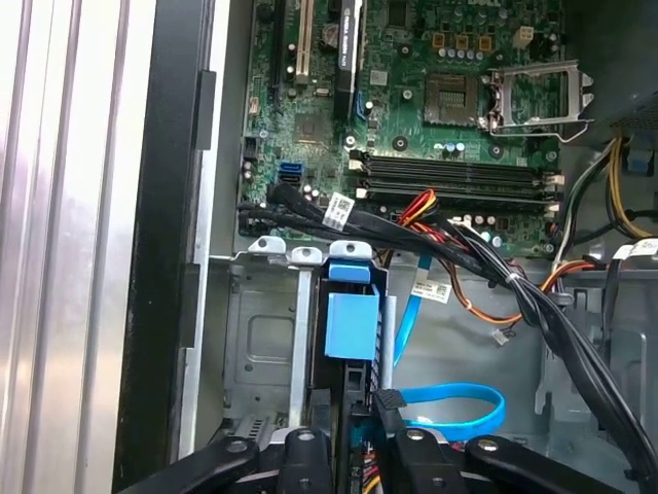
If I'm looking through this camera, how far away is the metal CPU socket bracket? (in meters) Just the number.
0.313
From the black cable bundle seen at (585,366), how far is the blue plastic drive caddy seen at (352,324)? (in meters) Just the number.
0.131
